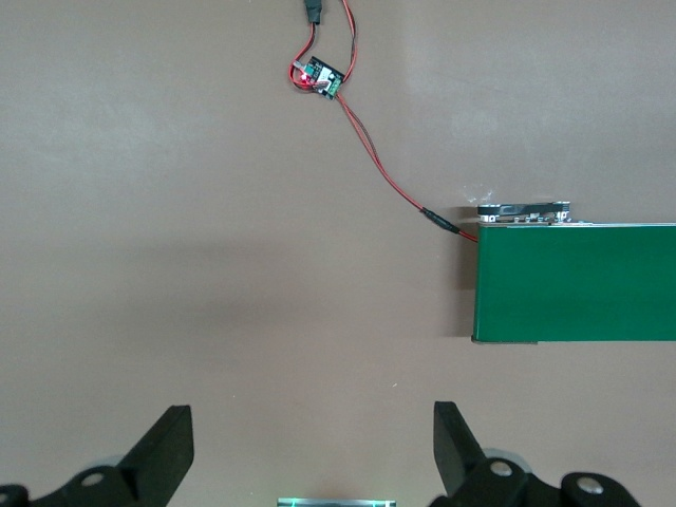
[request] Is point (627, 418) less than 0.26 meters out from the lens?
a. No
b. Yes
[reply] a
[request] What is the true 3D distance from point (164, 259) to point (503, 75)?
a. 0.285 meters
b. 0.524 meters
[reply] b
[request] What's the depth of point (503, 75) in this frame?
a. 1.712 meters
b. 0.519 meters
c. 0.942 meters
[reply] b
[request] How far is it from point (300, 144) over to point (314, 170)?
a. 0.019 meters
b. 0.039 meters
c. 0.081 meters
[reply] b
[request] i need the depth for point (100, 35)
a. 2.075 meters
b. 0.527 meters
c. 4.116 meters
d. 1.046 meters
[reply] b
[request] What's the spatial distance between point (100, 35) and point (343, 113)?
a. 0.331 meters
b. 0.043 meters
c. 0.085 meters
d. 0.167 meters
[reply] a
